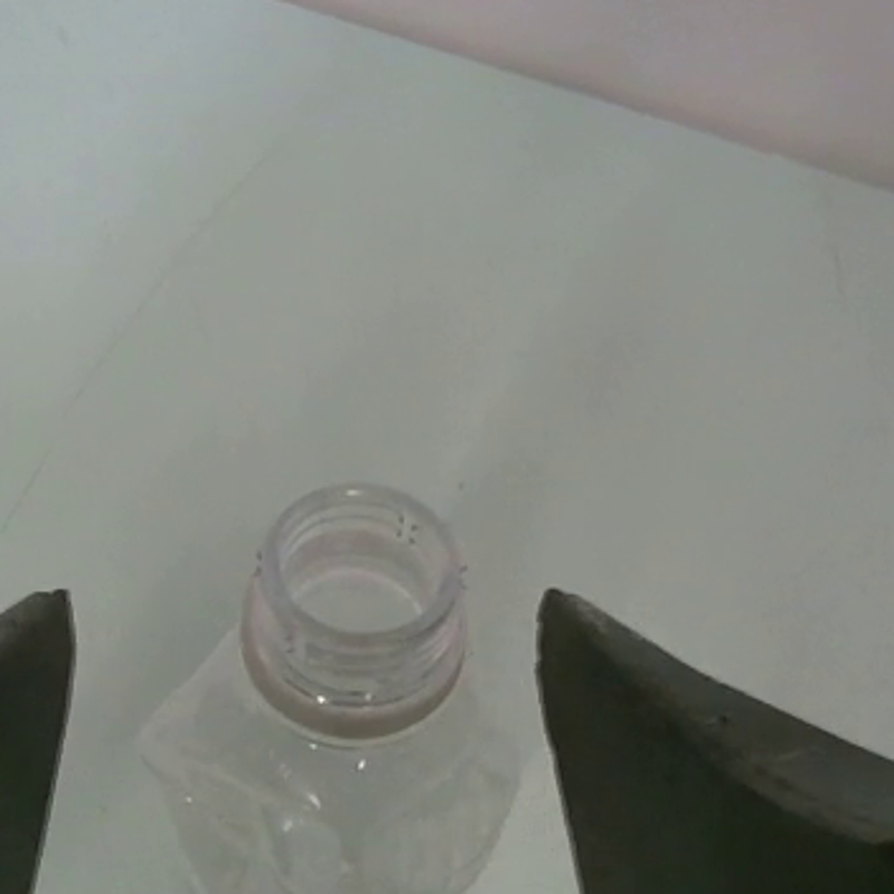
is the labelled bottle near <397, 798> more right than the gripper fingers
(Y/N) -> Y.
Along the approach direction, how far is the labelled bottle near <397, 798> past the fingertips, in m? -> Approx. 0.044 m.
